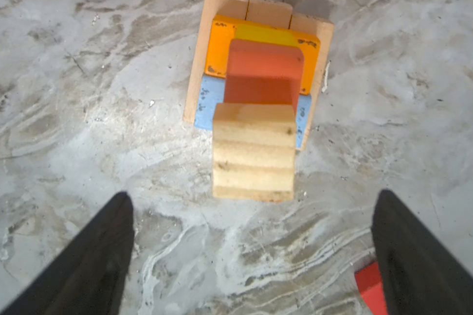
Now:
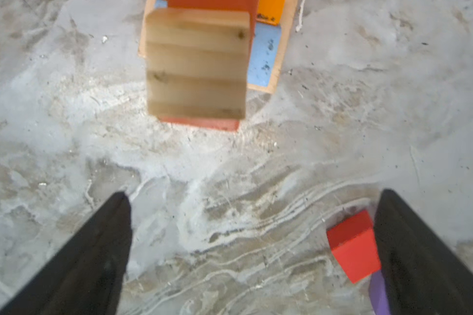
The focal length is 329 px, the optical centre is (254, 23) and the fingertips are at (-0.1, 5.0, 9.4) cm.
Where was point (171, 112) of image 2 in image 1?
[232, 193]
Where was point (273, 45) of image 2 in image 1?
[304, 112]
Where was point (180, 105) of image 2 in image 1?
[240, 189]
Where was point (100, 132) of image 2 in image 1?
[146, 186]
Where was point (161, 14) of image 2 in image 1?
[222, 113]
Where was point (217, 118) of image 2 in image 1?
[270, 197]
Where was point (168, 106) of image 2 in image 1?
[229, 189]
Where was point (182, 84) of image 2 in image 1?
[242, 172]
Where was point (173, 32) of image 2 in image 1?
[235, 131]
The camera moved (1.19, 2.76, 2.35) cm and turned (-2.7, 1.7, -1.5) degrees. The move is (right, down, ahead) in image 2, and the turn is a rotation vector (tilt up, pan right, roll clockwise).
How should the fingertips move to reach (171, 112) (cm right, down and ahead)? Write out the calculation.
Same point in image 1: (232, 193)
Lens distortion: small, but non-square pixels can throw off triangulation
Estimated depth ≈ 9.9 cm
Right of the camera ≈ -2.5 cm
Down from the camera ≈ 2.5 cm
Offset = (right, down, depth) - fingertips = (-2.5, 2.5, 9.9) - (-0.1, 5.0, 9.4) = (-2.4, -2.5, 0.5) cm
Would the fingertips close on that exact spot? no
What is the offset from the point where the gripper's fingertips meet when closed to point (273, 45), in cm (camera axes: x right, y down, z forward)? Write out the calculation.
Same point in image 1: (304, 112)
Lens distortion: small, but non-square pixels can throw off triangulation
Estimated depth ≈ 15.6 cm
Right of the camera = (x - centre x) · depth / focal length = (273 - 254) · 15.6 / 329 = 0.9 cm
Down from the camera = (y - centre y) · depth / focal length = (45 - 23) · 15.6 / 329 = 1.0 cm
Offset = (right, down, depth) - fingertips = (0.9, 1.0, 15.6) - (-0.1, 5.0, 9.4) = (1.0, -4.0, 6.2) cm
Would the fingertips close on that exact spot? no
